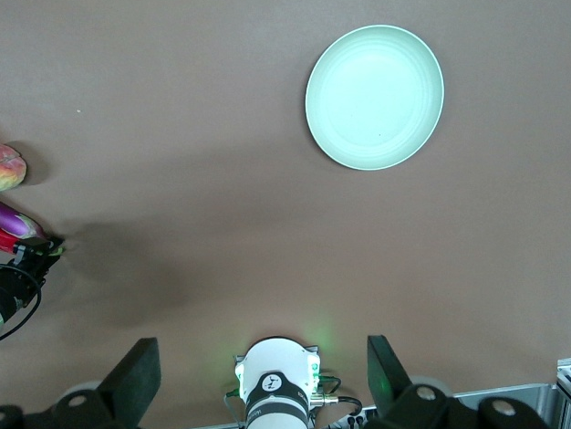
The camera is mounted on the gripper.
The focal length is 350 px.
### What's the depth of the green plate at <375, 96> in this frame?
approximately 57.5 centimeters

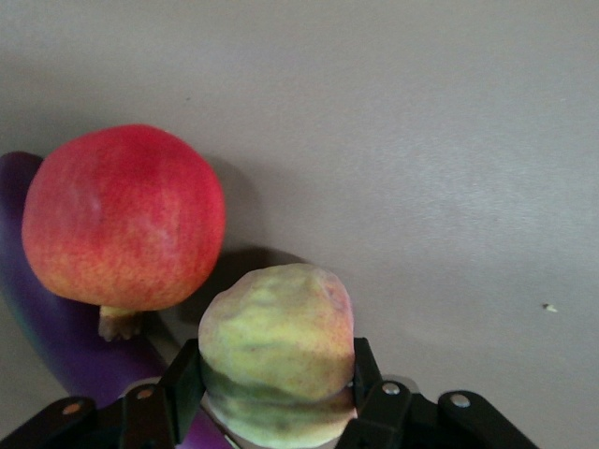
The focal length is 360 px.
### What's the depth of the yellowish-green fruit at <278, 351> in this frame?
approximately 12.6 centimeters

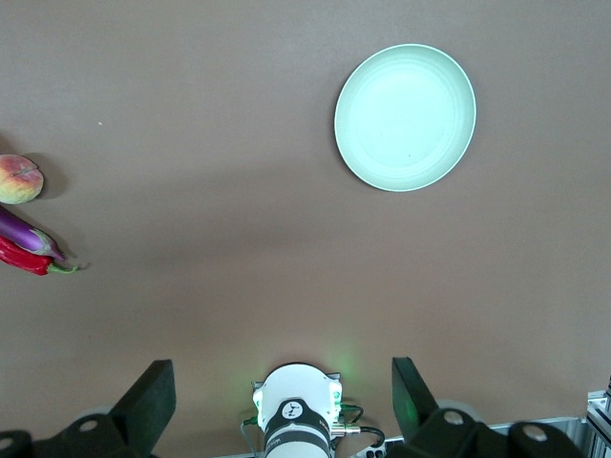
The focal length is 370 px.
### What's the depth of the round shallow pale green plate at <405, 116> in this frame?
approximately 58.9 centimeters

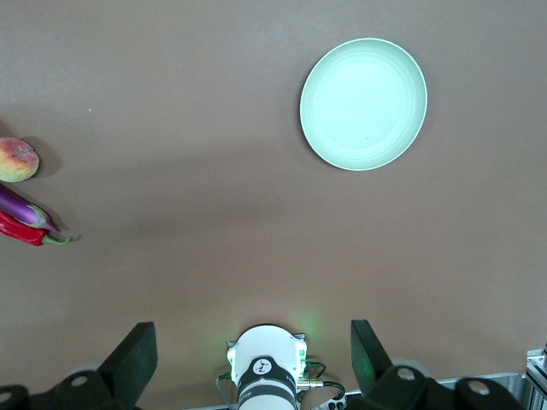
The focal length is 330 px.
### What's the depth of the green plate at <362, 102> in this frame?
approximately 58.6 centimeters

